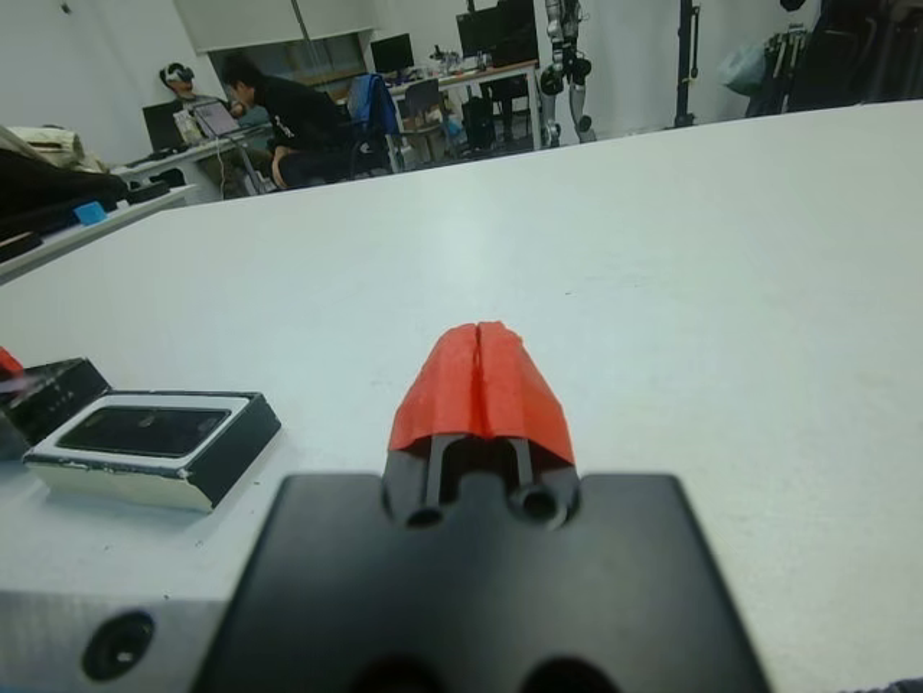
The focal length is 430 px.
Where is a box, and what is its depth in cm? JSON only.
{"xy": [123, 474], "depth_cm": 17.1}
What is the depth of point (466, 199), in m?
0.472
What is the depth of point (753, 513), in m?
0.130
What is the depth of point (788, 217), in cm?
28.8
